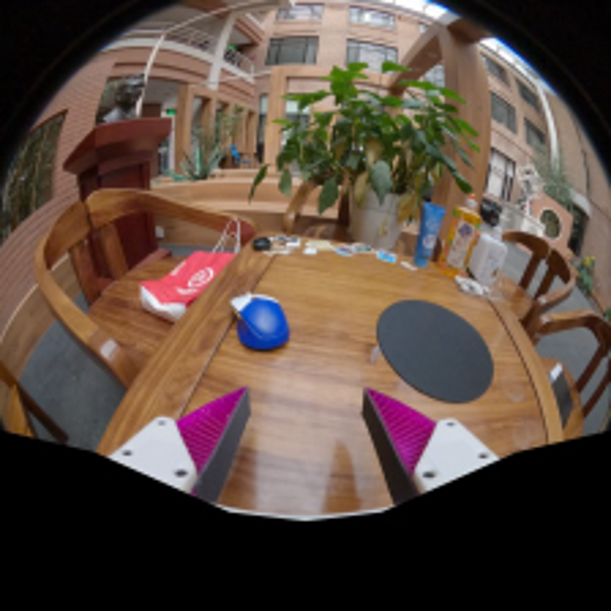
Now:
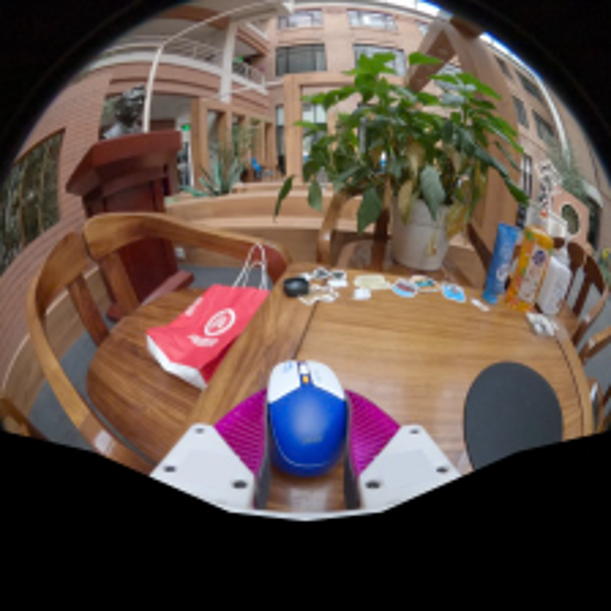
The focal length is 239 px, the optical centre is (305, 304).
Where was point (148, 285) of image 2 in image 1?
[130, 259]
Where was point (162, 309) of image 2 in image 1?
[149, 273]
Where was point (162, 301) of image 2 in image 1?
[149, 267]
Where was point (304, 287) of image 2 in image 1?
[267, 245]
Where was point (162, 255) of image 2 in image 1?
[145, 233]
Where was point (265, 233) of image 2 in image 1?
[240, 213]
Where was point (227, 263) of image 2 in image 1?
[202, 241]
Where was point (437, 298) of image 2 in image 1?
[371, 259]
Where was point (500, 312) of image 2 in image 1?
[427, 272]
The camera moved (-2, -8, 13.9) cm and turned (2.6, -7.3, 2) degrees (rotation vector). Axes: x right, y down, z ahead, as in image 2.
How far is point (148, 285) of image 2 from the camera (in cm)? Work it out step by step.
Match in image 1: (130, 259)
Lens distortion: too large to triangulate
Depth ≈ 126.4 cm
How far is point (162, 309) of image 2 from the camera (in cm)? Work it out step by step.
Match in image 1: (149, 273)
Lens distortion: too large to triangulate
Depth ≈ 67.3 cm
